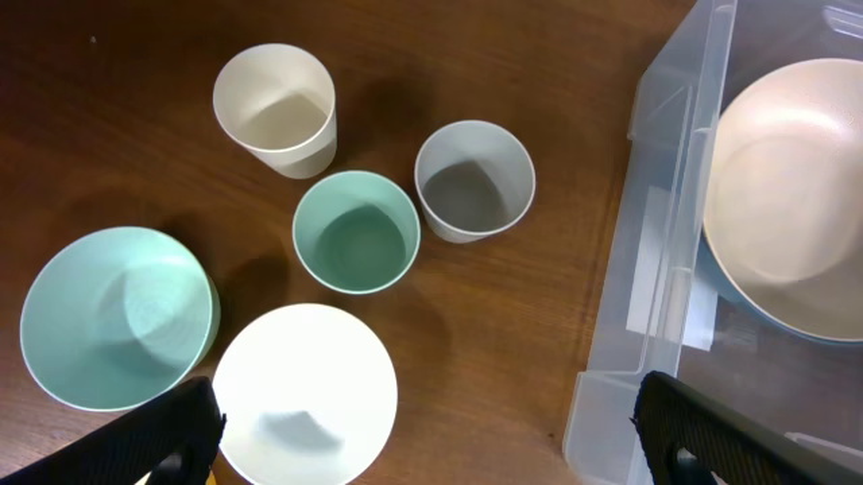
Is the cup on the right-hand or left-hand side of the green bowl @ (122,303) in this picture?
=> Right.
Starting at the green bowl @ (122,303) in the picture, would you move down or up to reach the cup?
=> Up.
